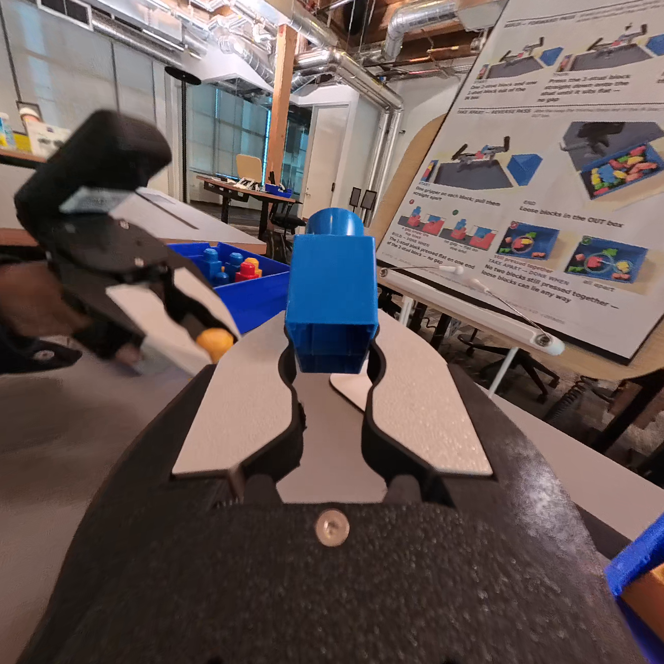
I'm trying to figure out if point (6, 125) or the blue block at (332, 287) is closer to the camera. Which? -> The blue block at (332, 287) sits closer.
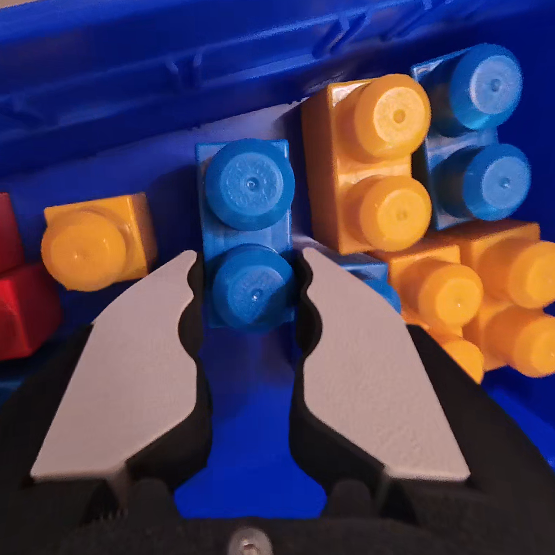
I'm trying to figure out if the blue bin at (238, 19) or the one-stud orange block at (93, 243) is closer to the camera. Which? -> The blue bin sits closer.
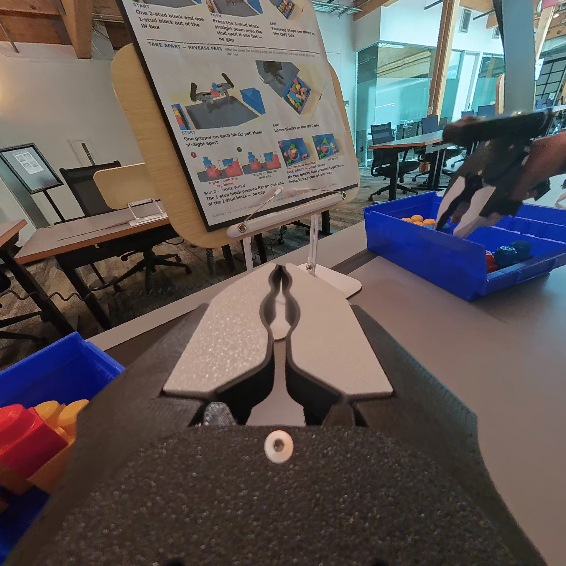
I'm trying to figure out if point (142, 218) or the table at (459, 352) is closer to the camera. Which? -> The table at (459, 352) sits closer.
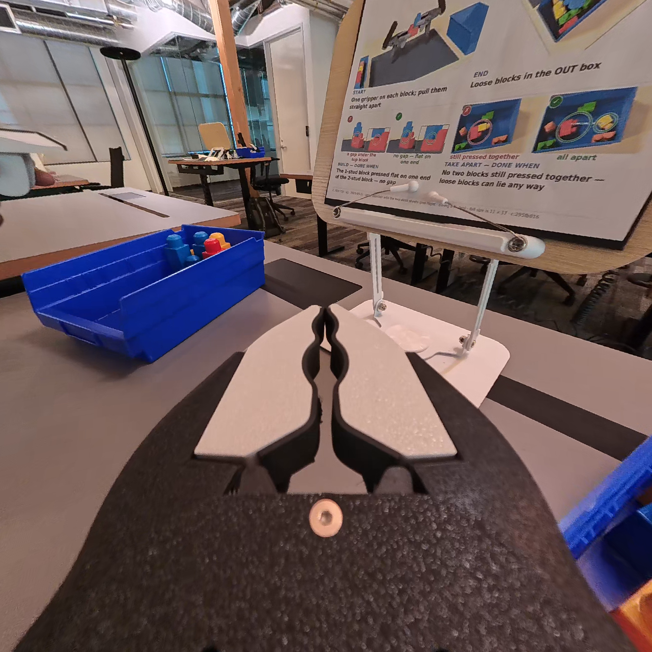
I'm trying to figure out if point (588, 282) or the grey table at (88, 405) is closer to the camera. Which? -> The grey table at (88, 405) sits closer.
